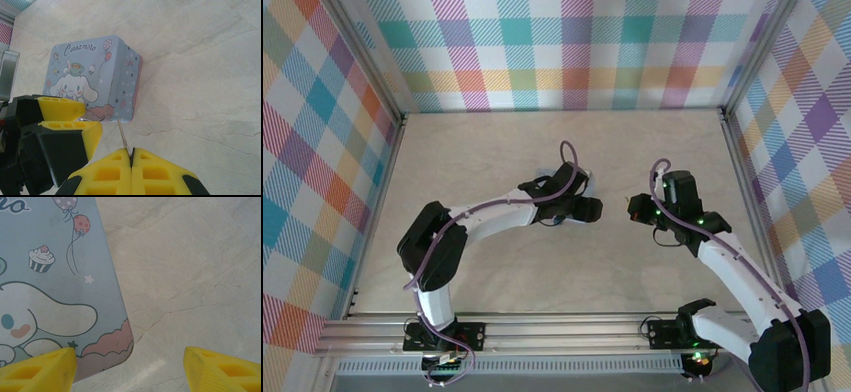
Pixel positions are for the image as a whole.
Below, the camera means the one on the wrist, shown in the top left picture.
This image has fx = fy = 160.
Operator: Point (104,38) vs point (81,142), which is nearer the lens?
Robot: Point (81,142), by the look of it.
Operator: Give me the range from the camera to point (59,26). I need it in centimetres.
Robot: About 47.1 cm.
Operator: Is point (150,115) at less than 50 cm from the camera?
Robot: Yes
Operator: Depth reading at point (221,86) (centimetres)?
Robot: I'd say 21.0 cm.
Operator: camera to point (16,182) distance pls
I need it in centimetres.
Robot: 13.7 cm.
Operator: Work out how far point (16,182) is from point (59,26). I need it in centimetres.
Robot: 45.3 cm
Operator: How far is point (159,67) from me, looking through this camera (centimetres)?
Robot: Somewhere near 26.5 cm.
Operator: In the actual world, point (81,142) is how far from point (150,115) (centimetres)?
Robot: 13.8 cm or so.
